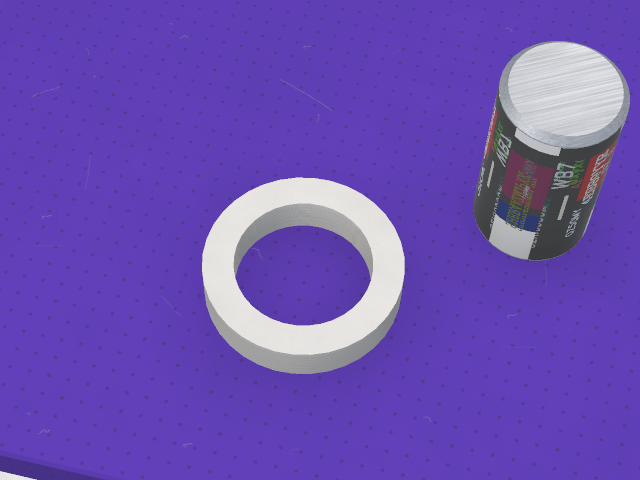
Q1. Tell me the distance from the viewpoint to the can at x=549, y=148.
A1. ~69.3 centimetres

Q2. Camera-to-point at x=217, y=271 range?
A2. ~75.8 centimetres

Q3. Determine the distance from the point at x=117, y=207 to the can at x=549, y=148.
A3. ~25.7 centimetres

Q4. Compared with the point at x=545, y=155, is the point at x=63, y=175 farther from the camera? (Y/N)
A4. Y

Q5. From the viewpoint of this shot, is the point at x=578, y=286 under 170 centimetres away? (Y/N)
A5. Y

